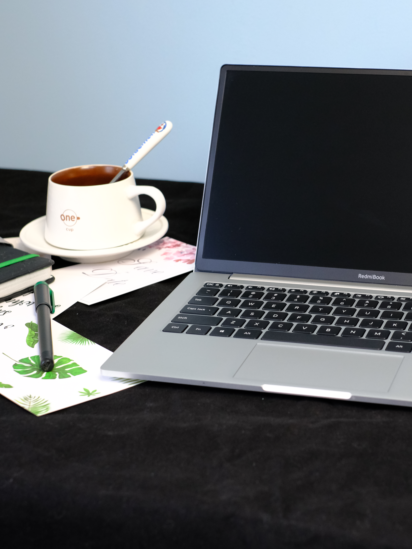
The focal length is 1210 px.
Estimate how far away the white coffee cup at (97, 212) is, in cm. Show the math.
Edges: (46, 206), (166, 206)
Physical size: about 10.9 cm
Size in pixels = 166 - 46 = 120 px
Depth = focal length * physical size / size in pixels = 1210 * 10.9 / 120 = 109.9 cm
